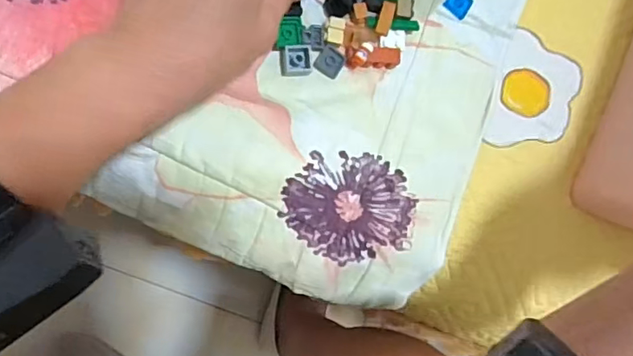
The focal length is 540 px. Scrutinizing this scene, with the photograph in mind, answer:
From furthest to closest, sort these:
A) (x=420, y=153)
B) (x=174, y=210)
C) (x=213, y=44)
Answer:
(x=420, y=153) → (x=174, y=210) → (x=213, y=44)

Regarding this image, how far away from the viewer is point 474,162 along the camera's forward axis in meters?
0.369

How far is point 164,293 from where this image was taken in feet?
2.466

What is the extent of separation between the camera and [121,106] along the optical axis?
23.1 cm

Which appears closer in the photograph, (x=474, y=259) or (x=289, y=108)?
(x=289, y=108)

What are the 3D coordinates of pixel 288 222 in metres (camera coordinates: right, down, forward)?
(-0.019, 0.028, 0.336)

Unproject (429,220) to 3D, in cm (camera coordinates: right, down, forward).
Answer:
(6.7, 2.7, 35.1)

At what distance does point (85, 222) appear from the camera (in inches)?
27.40

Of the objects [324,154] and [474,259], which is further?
[474,259]

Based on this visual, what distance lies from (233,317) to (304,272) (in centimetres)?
47.0

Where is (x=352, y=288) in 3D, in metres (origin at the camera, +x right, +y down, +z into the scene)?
(0.021, 0.071, 0.355)

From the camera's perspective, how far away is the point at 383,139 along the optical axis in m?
0.349

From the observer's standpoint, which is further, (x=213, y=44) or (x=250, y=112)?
(x=250, y=112)

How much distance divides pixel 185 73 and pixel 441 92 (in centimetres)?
18.3

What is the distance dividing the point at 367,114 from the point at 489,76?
3.43 inches

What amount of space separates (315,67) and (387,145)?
6.7cm

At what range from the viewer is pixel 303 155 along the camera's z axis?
333 mm

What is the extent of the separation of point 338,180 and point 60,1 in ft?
0.641

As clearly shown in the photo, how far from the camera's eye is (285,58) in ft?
1.062

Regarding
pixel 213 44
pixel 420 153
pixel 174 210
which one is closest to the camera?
pixel 213 44

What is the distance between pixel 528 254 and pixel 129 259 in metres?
0.538

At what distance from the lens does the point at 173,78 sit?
0.239 m

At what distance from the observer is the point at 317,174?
335 mm
